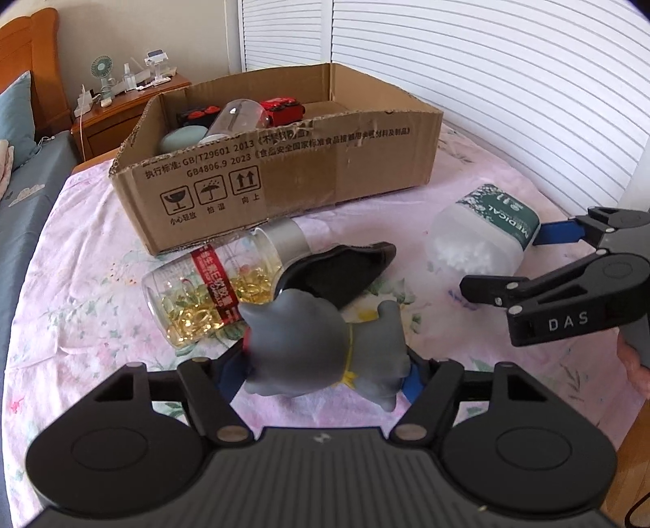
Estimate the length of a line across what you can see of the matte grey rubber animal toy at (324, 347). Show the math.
True span: about 6.8 cm
Edges: (244, 338), (408, 358)
Apparent span = sqrt((408 - 244)^2 + (358 - 338)^2) = 165 px
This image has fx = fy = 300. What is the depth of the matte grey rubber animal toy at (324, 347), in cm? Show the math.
Distance = focal length * true span / apparent span = 300 * 6.8 / 165 = 12.4 cm
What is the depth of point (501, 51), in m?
0.322
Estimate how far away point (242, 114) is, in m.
0.236
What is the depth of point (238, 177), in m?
0.187
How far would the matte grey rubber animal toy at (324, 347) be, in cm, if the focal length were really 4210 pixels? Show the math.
Distance = focal length * true span / apparent span = 4210 * 6.8 / 165 = 173.5 cm
